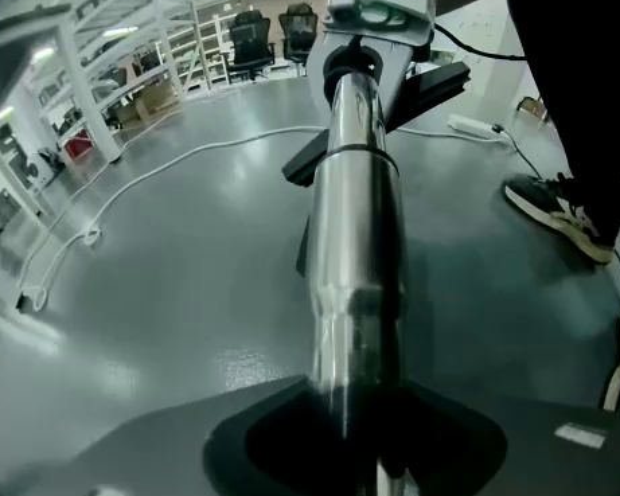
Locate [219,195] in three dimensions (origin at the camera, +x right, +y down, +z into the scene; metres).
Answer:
(-0.168, -0.098, 0.376)

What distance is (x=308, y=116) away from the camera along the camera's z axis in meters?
0.614

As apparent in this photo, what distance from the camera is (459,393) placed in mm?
131

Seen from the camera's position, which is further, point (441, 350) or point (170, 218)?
point (170, 218)

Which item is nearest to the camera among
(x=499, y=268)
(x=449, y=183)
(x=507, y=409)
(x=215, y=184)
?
(x=507, y=409)

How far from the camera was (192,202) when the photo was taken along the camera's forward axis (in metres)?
0.377

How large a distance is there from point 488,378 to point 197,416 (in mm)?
307

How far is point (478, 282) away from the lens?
0.663 feet

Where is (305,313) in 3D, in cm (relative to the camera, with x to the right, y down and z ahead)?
(-0.6, 7.0, 21.1)

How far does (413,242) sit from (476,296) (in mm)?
111

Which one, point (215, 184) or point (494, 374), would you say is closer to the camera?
point (494, 374)

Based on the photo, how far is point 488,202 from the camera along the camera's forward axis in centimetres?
30.0

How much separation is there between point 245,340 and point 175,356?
9.0 centimetres

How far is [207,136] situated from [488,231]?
78.8cm

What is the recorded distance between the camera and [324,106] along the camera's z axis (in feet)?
2.210

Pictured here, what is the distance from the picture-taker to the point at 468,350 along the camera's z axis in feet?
0.507

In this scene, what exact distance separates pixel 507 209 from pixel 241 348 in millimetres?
504

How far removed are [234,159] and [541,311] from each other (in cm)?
64.4

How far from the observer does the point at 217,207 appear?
1.158 ft

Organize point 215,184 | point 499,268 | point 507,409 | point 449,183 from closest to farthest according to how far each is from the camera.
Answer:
1. point 507,409
2. point 499,268
3. point 449,183
4. point 215,184

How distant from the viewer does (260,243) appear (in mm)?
285

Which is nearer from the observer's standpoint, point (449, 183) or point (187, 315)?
point (187, 315)

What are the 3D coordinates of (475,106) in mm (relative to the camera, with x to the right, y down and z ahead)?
(872, -849, 806)
